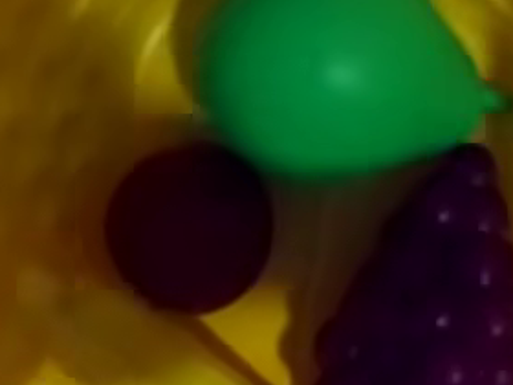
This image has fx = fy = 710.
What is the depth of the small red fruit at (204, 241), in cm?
22.5
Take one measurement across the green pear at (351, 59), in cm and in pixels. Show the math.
Actual span: about 6.6 cm
Endpoints: (231, 143), (431, 4)
Span in the image = sqrt((431 - 231)^2 + (143 - 4)^2) = 244 px
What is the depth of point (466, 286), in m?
0.190
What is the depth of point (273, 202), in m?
0.218
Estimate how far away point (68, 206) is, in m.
0.208
